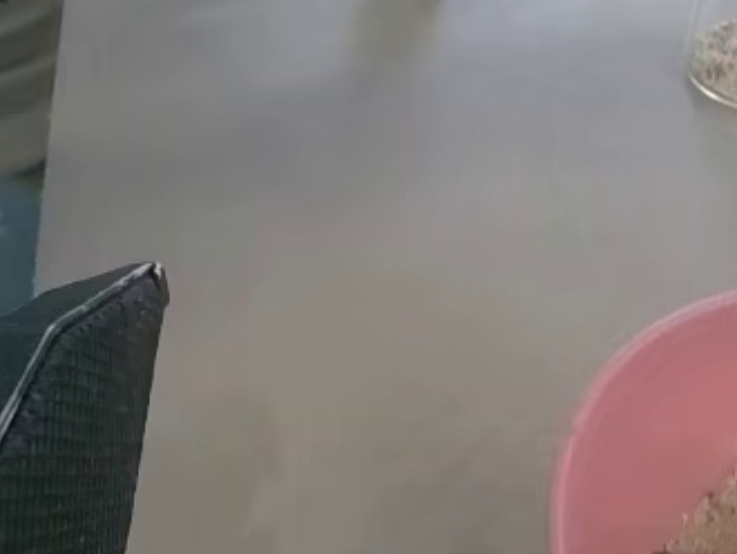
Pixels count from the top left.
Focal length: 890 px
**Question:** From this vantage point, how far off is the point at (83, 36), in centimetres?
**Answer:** 41.4

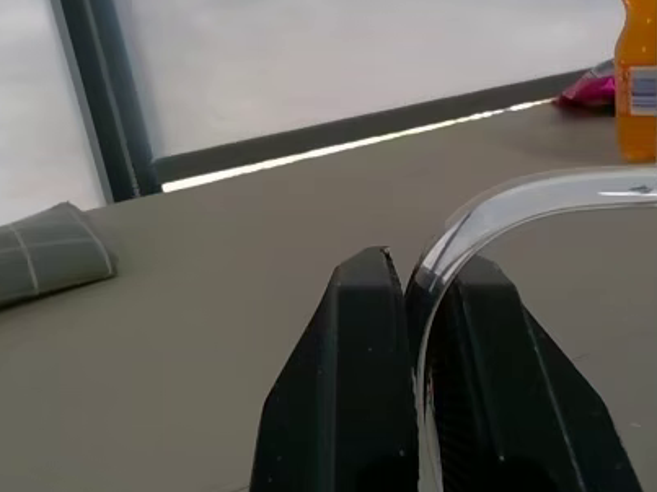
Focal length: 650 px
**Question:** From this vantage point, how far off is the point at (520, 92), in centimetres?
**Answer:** 84.1

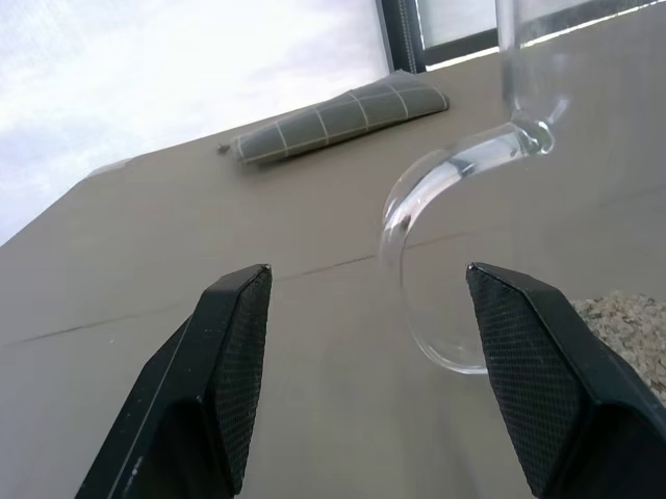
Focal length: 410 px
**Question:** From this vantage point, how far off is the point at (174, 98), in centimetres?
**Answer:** 71.5

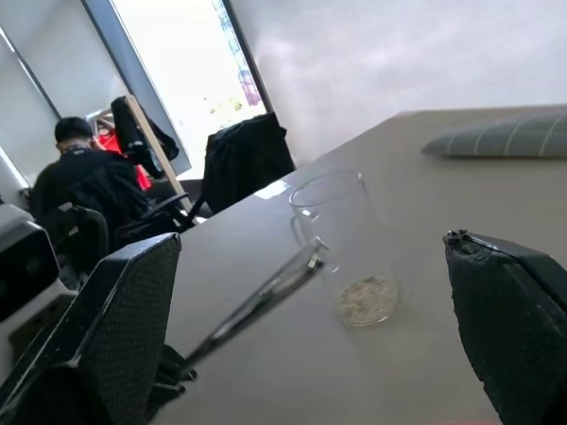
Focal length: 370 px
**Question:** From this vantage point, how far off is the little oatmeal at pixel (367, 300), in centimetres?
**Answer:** 34.8

